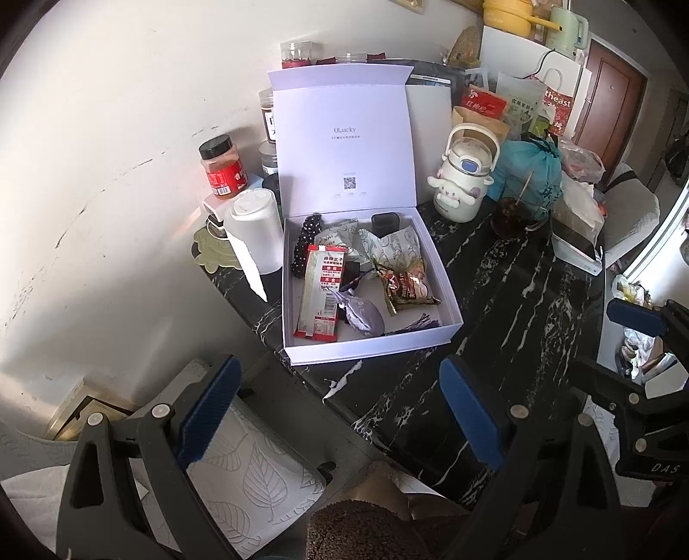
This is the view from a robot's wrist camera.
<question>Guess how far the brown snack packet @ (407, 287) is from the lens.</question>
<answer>356 mm</answer>
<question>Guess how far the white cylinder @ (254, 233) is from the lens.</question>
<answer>350 mm</answer>
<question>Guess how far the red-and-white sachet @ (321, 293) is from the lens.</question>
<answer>373 mm</answer>
